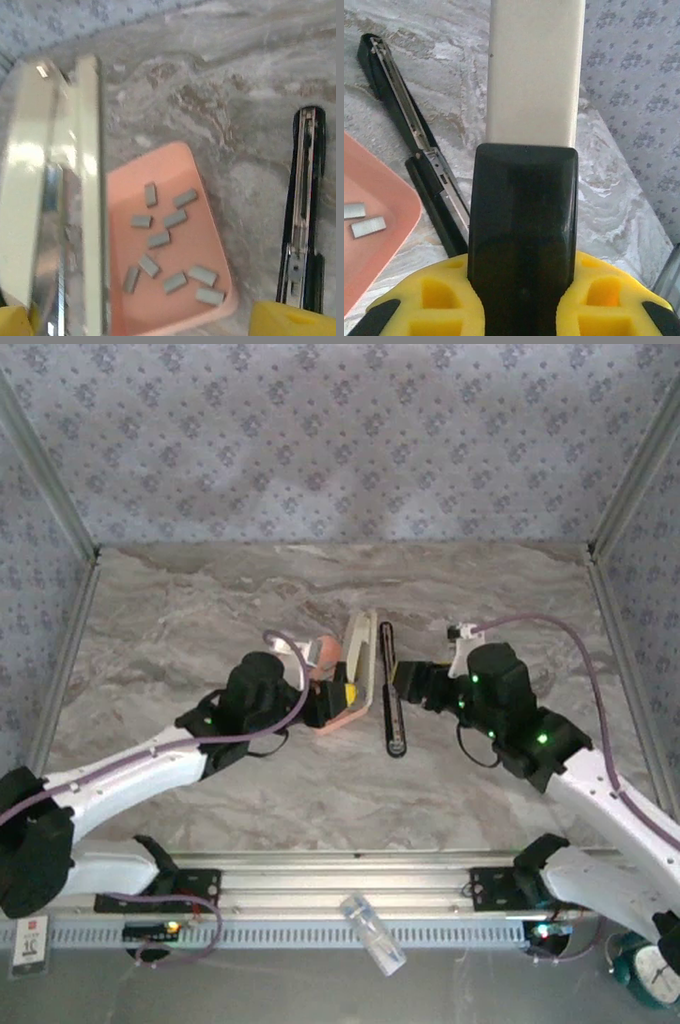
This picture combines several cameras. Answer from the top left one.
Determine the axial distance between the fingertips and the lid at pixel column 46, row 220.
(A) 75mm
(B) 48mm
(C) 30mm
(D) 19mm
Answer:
(A) 75mm
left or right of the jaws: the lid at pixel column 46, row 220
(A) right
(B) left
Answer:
(B) left
